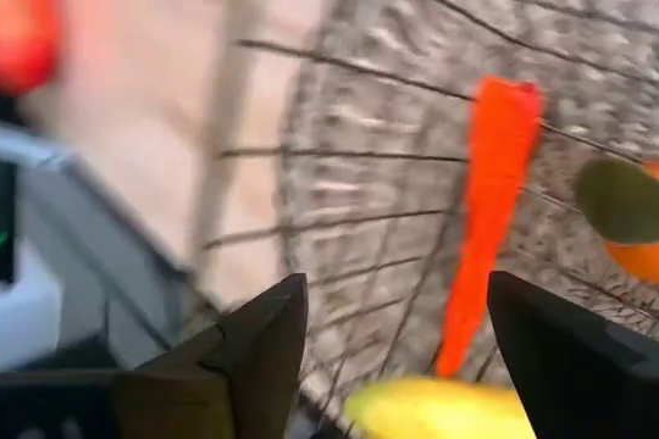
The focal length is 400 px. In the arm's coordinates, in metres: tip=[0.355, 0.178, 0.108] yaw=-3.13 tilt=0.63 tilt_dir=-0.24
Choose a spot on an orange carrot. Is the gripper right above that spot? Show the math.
Orange carrot: pixel (487, 214)
Where the gripper would land: (509, 222)
Error right in the picture ≈ -0.009 m
Error up in the picture ≈ 0.004 m
Picture right, in the arm's axes = (cos(yaw), sin(yaw)) = (cos(-3.13), sin(-3.13)) = (-1.000, -0.012)
Picture up, in the arm's axes = (-sin(yaw), cos(yaw)) = (0.012, -1.000)
Move = error right × picture right + error up × picture up = -0.009 × (-1.000, -0.012) + 0.004 × (0.012, -1.000) = (0.009, -0.004) m
Target = tip + move = (0.355, 0.178) + (0.009, -0.004) = (0.364, 0.174) m
Distance to move = √(0.009² + (-0.004)²) = 0.010 m
Lined up (within 0.02 m)? 0.010 < 0.02, so yes
